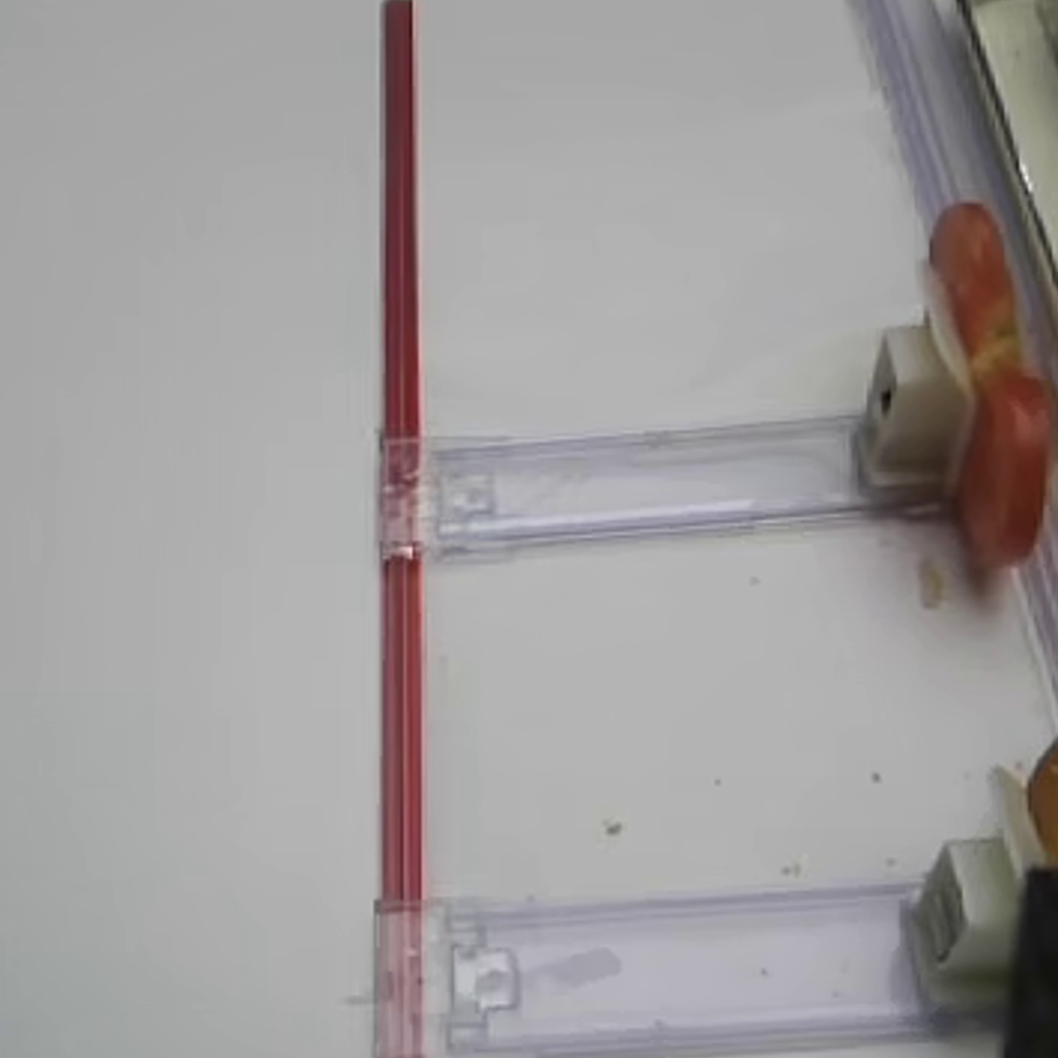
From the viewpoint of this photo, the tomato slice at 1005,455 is 33.7 centimeters away.
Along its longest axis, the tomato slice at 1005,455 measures 4.7 centimeters.
